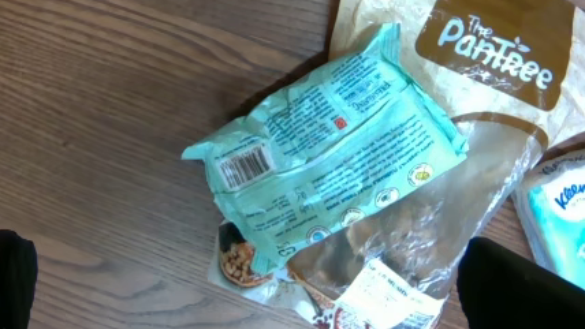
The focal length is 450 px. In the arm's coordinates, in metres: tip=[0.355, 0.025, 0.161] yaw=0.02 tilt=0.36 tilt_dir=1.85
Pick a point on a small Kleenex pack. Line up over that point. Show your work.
Small Kleenex pack: at (576, 195)
Going straight down, the gripper lands at: (265, 138)
Offset right in the picture ≈ 0.157 m
Offset up in the picture ≈ -0.025 m
Picture right, in the arm's axes = (cos(yaw), sin(yaw)) = (cos(0.02), sin(0.02)) = (1.000, 0.020)
Picture up, in the arm's axes = (-sin(yaw), cos(yaw)) = (-0.020, 1.000)
Move = offset right · picture right + offset up · picture up = 0.157 · (1.000, 0.020) + (-0.025) · (-0.020, 1.000) = (0.158, -0.022) m
Goal = tip + move = (0.355, 0.025) + (0.158, -0.022) = (0.513, 0.003) m
Distance to move = √(0.158² + (-0.022)²) = 0.160 m
Lined up to begin with (within 0.02 m)? 0.160 ≥ 0.02, so no
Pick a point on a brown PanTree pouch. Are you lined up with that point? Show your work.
Brown PanTree pouch: at (515, 60)
Going straight down, the gripper lands at: (265, 138)
Offset right in the picture ≈ 0.117 m
Offset up in the picture ≈ 0.042 m
Picture right, in the arm's axes = (cos(yaw), sin(yaw)) = (cos(0.02), sin(0.02)) = (1.000, 0.020)
Picture up, in the arm's axes = (-sin(yaw), cos(yaw)) = (-0.020, 1.000)
Move = offset right · picture right + offset up · picture up = 0.117 · (1.000, 0.020) + 0.042 · (-0.020, 1.000) = (0.116, 0.044) m
Goal = tip + move = (0.355, 0.025) + (0.116, 0.044) = (0.471, 0.069) m
Distance to move = √(0.116² + 0.044²) = 0.124 m
Lined up (within 0.02 m)? 0.124 ≥ 0.02, so no
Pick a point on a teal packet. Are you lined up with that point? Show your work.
Teal packet: at (347, 138)
Going straight down, the gripper lands at: (265, 138)
Offset right in the picture ≈ 0.040 m
Offset up in the picture ≈ 0.003 m
Picture right, in the arm's axes = (cos(yaw), sin(yaw)) = (cos(0.02), sin(0.02)) = (1.000, 0.020)
Picture up, in the arm's axes = (-sin(yaw), cos(yaw)) = (-0.020, 1.000)
Move = offset right · picture right + offset up · picture up = 0.040 · (1.000, 0.020) + 0.003 · (-0.020, 1.000) = (0.040, 0.004) m
Goal = tip + move = (0.355, 0.025) + (0.040, 0.004) = (0.395, 0.029) m
Distance to move = √(0.040² + 0.004²) = 0.040 m
Lined up (within 0.02 m)? 0.040 ≥ 0.02, so no
